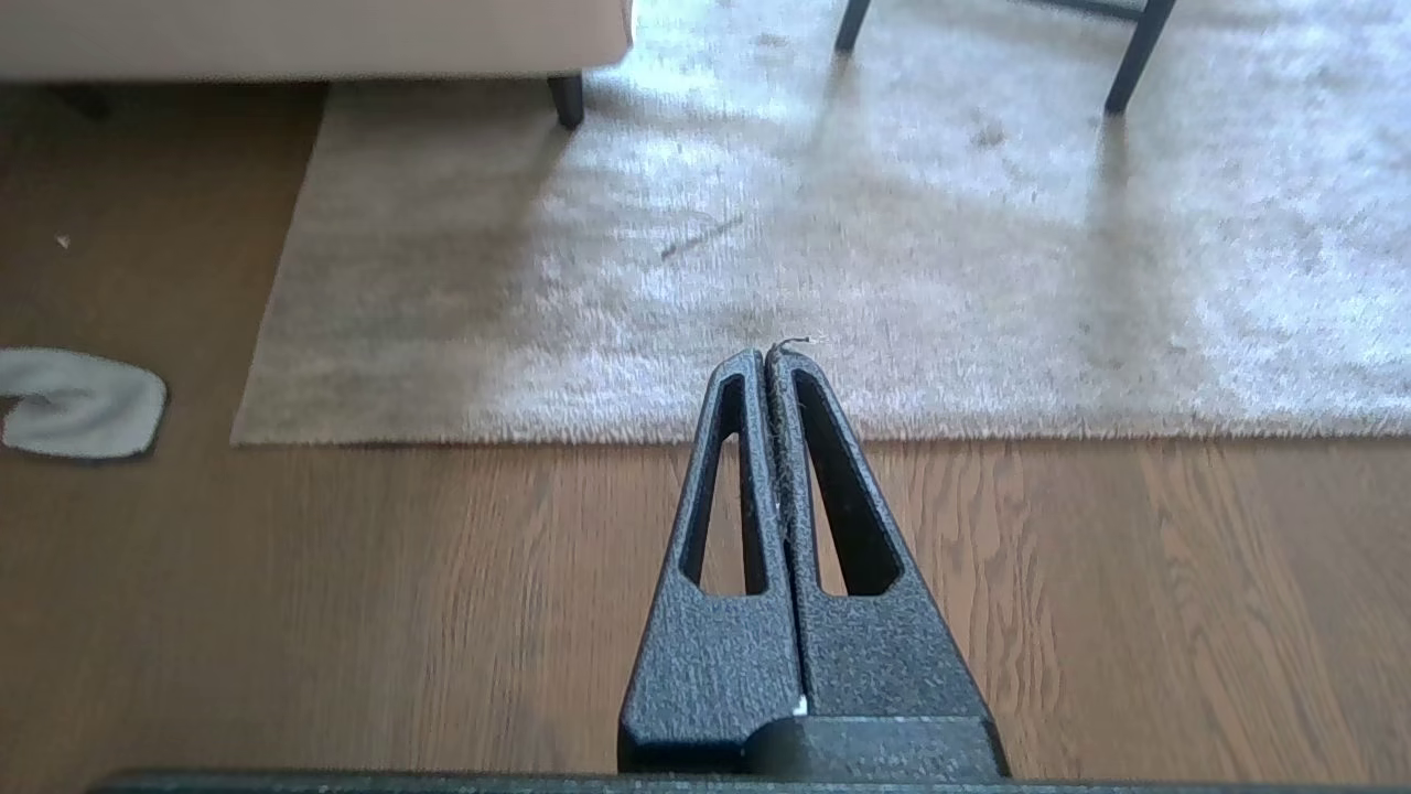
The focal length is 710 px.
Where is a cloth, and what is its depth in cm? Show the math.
Pixel: (77, 403)
Endpoints: (75, 457), (85, 354)
Size in pixels = √((85 − 75)² + (457 − 354)²) = 103 px
Actual size ≈ 11.2 cm
Distance = focal length × actual size ÷ size in pixels = 710 × 11.2 ÷ 103 = 77.2 cm
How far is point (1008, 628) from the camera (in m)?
0.676
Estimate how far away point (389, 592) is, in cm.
70.3
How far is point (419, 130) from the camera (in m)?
0.928
